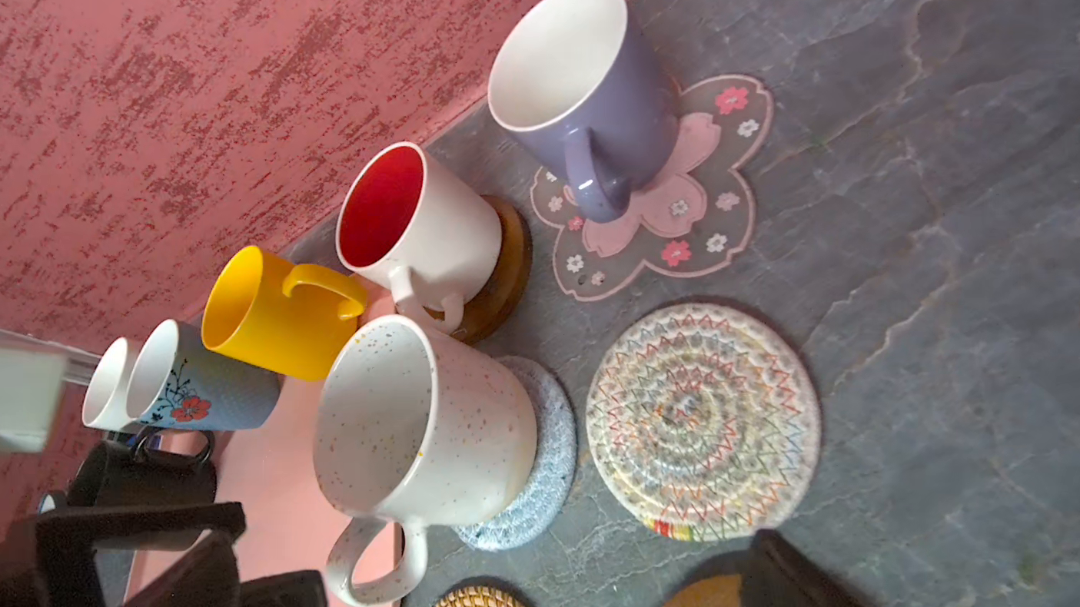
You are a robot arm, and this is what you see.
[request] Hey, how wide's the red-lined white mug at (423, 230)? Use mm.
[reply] 77 mm
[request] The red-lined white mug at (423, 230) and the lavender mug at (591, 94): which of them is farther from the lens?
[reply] the red-lined white mug
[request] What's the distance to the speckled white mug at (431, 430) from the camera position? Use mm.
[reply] 222 mm
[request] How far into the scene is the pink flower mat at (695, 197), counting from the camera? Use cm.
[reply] 29.2 cm
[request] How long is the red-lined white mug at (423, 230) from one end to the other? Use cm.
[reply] 11.2 cm
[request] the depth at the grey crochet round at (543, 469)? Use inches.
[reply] 11.3 in
